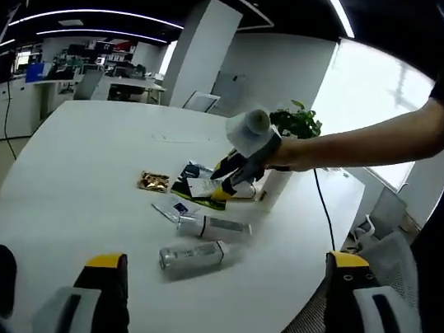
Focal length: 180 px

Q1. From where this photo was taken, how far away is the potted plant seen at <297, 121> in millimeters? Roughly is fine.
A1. about 1004 mm

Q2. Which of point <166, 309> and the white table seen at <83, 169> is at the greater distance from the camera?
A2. the white table seen at <83, 169>

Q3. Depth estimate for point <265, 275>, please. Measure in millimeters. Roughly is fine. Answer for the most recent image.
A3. about 231 mm

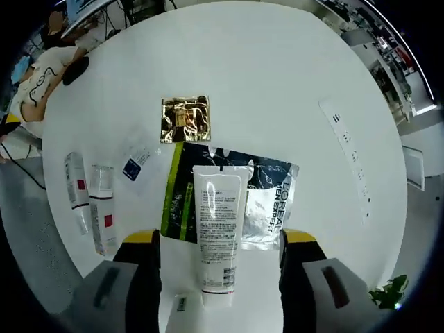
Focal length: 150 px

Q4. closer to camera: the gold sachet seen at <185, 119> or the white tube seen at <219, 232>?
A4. the white tube

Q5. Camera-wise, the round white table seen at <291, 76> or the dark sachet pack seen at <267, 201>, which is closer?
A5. the dark sachet pack

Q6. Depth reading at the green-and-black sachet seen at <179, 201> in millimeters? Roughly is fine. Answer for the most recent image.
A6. about 164 mm

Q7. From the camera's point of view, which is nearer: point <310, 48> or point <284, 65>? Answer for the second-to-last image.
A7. point <310, 48>

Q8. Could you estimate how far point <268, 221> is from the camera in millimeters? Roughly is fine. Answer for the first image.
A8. about 359 mm

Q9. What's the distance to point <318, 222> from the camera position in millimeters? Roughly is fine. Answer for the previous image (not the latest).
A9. about 419 mm

